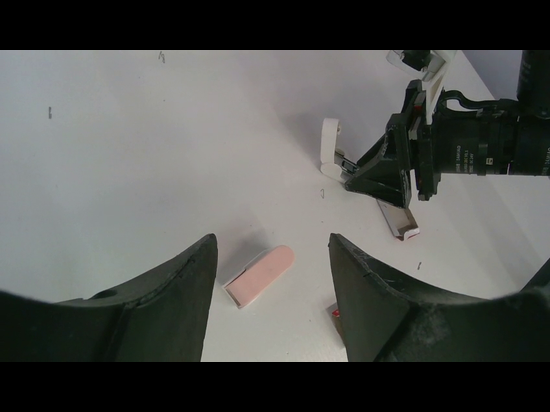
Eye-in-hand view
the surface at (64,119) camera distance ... 25.6 cm.
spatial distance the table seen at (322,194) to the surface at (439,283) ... 19.3 cm.
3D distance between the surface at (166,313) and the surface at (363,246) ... 28.8 cm.
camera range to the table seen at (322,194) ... 33.6 cm.
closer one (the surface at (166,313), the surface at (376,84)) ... The surface at (166,313).
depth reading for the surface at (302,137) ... 35.4 cm.
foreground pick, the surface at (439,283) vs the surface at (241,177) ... The surface at (241,177).
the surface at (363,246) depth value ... 33.2 cm.
